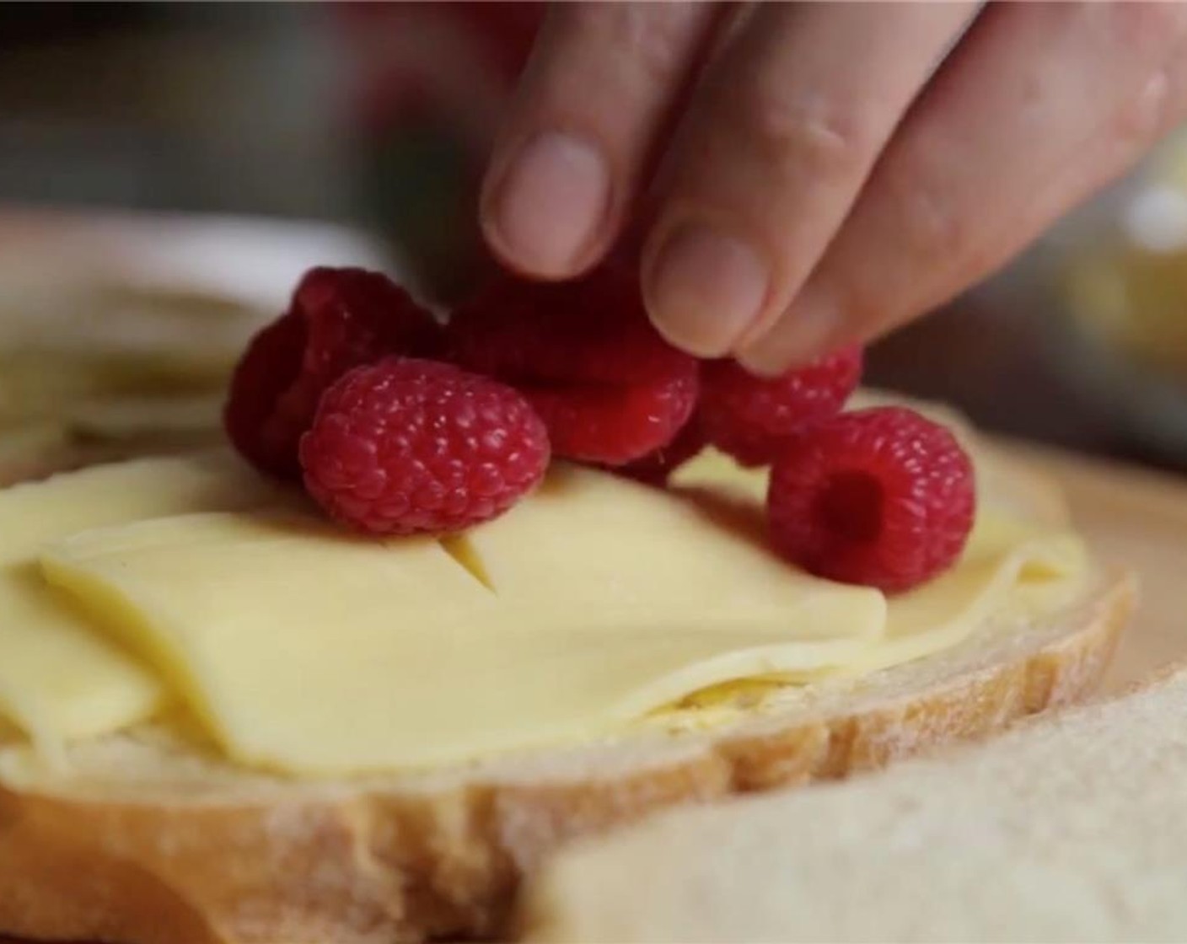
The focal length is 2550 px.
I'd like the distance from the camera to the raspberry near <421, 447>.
Around 9.0 inches
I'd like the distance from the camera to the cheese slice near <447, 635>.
Around 8.8 inches
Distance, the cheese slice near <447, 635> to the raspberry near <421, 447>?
Around 0.7 inches
